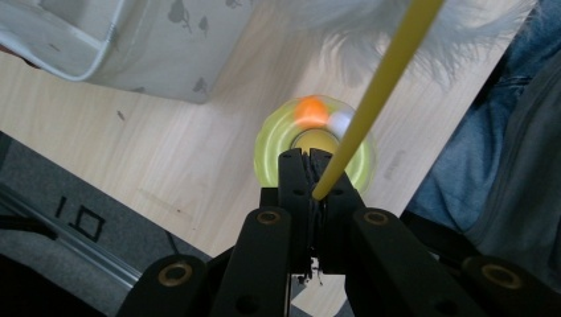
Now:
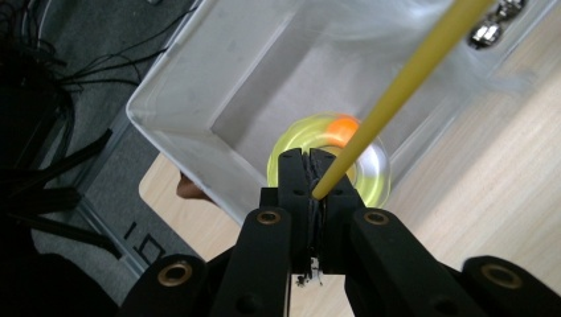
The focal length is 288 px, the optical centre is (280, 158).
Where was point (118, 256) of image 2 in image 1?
[54, 237]
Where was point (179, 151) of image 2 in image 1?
out of view
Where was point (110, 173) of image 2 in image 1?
[22, 149]
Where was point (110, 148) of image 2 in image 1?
hidden
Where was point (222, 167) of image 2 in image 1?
[23, 17]
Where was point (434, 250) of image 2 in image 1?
[327, 94]
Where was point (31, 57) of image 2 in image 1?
out of view
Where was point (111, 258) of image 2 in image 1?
[46, 240]
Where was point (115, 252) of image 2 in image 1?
[49, 234]
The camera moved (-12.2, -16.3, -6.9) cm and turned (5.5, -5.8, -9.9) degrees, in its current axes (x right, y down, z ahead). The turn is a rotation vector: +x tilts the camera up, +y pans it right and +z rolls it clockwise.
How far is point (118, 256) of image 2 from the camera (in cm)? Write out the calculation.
In image 1: (54, 237)
Lens distortion: small
Without the rotation = (54, 237) rotated by (-5.5, 5.8, 9.9) degrees = (81, 224)
Disparity in x = 81 - 118 = -37 px
Pixels from centre = 81 - 280 = -199 px
Depth = (focal length × move right - pixels from centre × move ahead) / disparity = (288 × (-12.2) - (-199) × (-6.9)) / (-37) = (-3513.6 - 1373.1) / (-37) = -4886.7 / (-37) = 132.1 cm
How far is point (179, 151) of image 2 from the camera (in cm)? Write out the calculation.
In image 1: out of view, so can't triangulate
Estimated depth ≈ 33.4 cm
